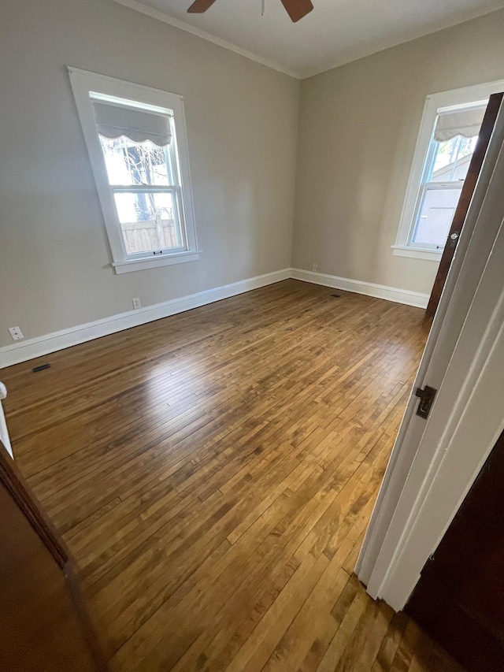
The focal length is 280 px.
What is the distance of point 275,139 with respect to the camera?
392cm

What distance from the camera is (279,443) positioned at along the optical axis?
1692 mm

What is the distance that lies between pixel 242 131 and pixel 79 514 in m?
4.10

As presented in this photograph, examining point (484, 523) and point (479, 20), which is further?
point (479, 20)

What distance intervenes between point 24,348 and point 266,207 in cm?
347

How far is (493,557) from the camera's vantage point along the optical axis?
68 centimetres

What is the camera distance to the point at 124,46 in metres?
2.41

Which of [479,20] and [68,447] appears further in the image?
[479,20]

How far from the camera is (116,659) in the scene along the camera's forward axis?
0.91 meters

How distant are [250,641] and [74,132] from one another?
11.2ft

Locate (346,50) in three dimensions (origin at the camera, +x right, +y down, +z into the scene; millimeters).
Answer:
(1092, -3288, 3211)

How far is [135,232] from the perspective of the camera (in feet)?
9.83

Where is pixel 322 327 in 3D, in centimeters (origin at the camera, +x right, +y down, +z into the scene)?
(80, -10, 315)

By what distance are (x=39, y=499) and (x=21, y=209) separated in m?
2.17

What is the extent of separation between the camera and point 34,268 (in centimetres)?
242

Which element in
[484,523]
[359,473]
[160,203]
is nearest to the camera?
[484,523]

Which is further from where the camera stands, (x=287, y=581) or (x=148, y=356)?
(x=148, y=356)

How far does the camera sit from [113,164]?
2.67 m

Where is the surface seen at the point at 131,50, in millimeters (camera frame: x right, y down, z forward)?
(-1055, -2510, 2451)

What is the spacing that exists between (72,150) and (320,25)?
2670 millimetres

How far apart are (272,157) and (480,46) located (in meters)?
2.32

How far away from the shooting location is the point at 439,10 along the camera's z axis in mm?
2549

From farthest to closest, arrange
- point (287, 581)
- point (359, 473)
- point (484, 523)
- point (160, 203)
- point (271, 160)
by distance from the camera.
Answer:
point (271, 160) → point (160, 203) → point (359, 473) → point (287, 581) → point (484, 523)
